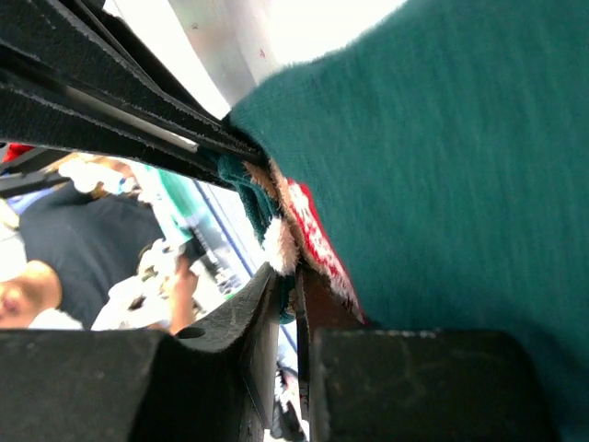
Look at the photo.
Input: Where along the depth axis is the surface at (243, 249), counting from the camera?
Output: Approx. 32.1 cm.
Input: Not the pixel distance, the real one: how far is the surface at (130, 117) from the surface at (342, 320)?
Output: Approx. 7.7 cm.
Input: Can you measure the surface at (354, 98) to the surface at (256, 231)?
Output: Approx. 7.8 cm.
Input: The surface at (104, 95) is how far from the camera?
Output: Approx. 9.1 cm.
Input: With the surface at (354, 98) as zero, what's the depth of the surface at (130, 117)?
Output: Approx. 3.4 cm.
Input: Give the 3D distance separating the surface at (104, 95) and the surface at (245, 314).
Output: Approx. 6.6 cm.
